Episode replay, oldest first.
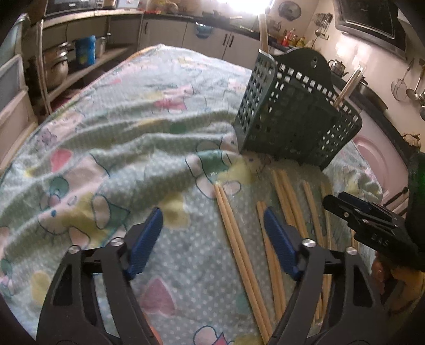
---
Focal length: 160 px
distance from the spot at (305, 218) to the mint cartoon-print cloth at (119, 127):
25.0 cm.
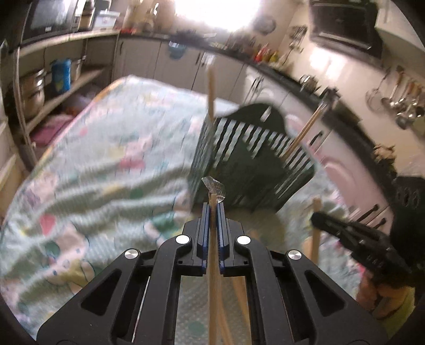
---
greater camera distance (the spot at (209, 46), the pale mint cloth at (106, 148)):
The spot at (209, 46).
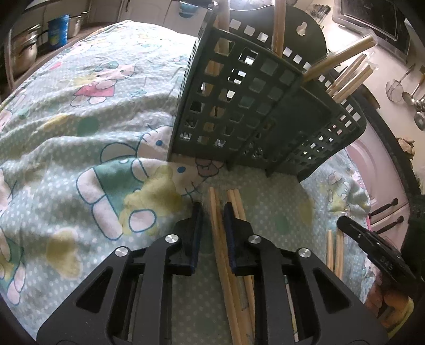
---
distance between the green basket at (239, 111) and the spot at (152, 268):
10.3 cm.
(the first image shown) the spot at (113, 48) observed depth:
91.7 cm.
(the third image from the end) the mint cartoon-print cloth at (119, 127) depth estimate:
17.2 cm.
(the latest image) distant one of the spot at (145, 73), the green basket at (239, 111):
The spot at (145, 73).
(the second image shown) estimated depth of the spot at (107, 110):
33.6 cm.
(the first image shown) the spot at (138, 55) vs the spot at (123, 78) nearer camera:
The spot at (123, 78).
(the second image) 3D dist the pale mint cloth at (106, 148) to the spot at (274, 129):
29.6 cm.
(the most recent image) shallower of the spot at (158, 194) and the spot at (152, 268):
The spot at (152, 268).
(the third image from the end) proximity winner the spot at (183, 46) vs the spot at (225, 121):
The spot at (225, 121).
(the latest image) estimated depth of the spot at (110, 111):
12.8 cm.
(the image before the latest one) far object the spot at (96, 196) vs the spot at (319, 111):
The spot at (319, 111).
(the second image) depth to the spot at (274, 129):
24.2 cm.
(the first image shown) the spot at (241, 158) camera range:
19.6 cm.
